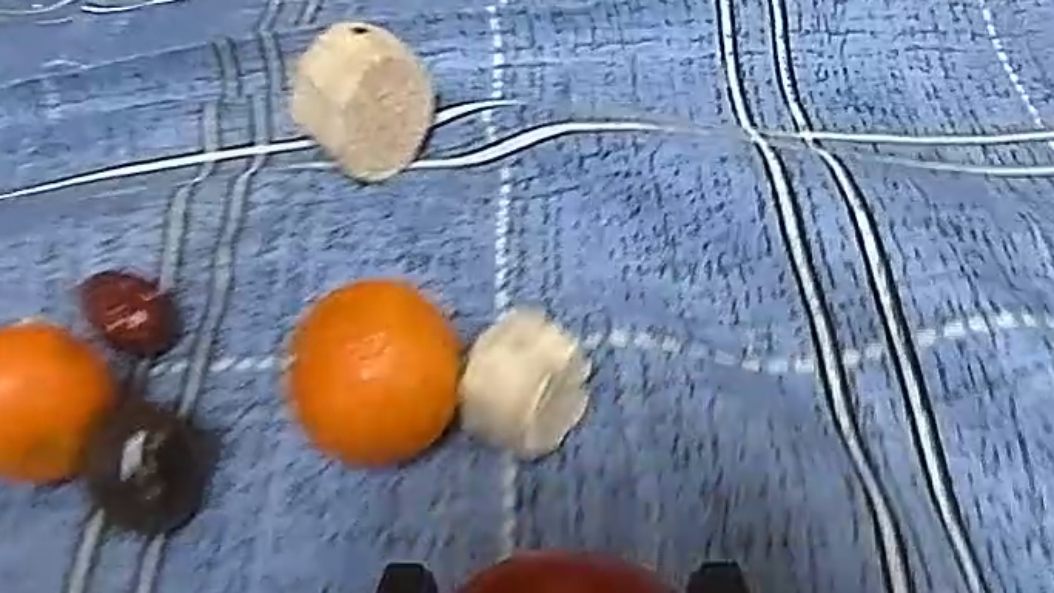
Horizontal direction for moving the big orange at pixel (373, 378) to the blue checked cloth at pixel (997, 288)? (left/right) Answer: right
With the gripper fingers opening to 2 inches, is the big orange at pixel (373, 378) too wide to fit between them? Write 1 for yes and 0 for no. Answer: 0
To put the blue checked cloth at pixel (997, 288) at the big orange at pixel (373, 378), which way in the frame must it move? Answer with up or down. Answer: down
